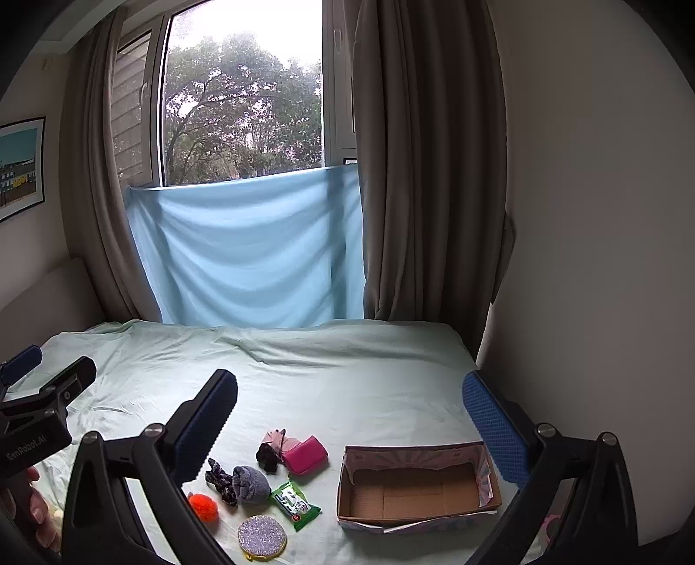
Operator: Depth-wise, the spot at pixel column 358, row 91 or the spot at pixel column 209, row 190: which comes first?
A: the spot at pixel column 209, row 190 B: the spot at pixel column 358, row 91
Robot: B
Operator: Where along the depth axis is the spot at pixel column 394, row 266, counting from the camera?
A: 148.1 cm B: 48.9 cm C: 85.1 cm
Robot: C
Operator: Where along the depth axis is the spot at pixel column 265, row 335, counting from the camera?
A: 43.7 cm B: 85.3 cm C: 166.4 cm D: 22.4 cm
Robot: B
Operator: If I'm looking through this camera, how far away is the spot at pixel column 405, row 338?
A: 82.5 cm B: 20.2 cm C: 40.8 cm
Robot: A
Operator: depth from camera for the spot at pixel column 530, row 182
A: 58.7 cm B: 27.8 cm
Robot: A
